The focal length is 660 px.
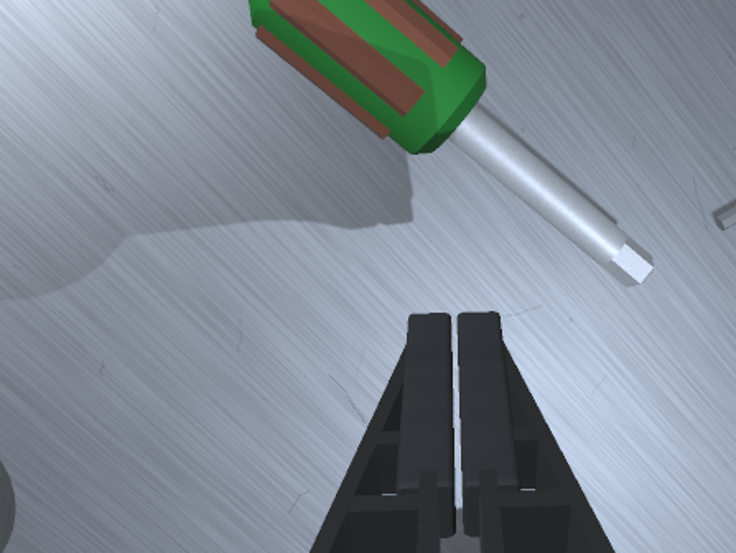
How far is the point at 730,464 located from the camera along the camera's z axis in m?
0.179

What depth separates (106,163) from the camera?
15.8 centimetres

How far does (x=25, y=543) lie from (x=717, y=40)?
209 millimetres

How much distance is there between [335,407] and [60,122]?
0.092m

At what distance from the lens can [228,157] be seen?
0.158 metres

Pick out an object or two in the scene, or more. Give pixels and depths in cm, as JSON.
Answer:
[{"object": "screwdriver", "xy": [410, 79], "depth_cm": 12.9}]

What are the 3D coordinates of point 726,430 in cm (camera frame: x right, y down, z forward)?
(9.9, 4.3, 17.7)

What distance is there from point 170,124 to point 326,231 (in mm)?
43

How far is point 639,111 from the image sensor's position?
0.515ft

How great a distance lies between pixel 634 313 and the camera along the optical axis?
6.65 inches

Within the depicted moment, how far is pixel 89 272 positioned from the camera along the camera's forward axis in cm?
16.3

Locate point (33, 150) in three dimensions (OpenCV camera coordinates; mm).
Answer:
(-73, -29, 157)

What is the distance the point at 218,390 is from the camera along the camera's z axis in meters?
0.171

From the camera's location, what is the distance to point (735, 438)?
0.178 meters
